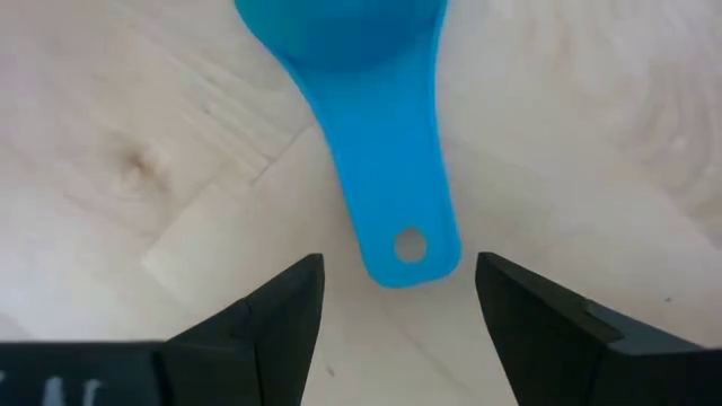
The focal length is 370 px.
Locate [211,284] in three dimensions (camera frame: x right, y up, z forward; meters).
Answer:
(-0.051, -0.026, 0.121)

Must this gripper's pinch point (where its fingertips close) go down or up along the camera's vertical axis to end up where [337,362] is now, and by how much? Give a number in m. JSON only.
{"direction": "down", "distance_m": 0.035}

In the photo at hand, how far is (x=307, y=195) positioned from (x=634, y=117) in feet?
0.339

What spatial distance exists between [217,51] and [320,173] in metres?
0.049

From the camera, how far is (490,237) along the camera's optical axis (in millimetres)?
116

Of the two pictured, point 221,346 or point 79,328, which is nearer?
point 221,346

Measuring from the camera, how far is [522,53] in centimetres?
10.9

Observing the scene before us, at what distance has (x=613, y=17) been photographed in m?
0.107

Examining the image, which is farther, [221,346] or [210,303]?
[210,303]

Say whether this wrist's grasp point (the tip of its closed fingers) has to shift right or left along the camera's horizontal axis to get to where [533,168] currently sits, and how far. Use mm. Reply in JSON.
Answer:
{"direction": "right", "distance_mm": 42}

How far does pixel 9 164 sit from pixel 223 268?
7.8 cm

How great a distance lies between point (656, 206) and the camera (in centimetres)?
11.3

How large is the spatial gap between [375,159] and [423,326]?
5.7cm

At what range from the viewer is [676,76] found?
0.108m

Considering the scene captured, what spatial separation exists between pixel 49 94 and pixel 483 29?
0.137 metres

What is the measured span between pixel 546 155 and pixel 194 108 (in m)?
0.111

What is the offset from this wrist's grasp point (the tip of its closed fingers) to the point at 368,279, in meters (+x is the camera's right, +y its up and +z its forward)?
(-0.009, -0.005, 0.010)

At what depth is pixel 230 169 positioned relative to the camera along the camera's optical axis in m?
0.116

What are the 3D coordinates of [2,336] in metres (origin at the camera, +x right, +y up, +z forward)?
(-0.125, -0.045, 0.126)

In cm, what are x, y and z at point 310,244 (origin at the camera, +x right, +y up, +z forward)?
(-1.7, -1.2, 11.8)

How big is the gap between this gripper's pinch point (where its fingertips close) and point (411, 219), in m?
0.015

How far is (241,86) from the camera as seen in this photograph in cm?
11.3

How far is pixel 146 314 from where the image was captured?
0.123m

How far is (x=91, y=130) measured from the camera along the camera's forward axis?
116mm

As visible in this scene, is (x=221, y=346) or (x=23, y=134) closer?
(x=221, y=346)
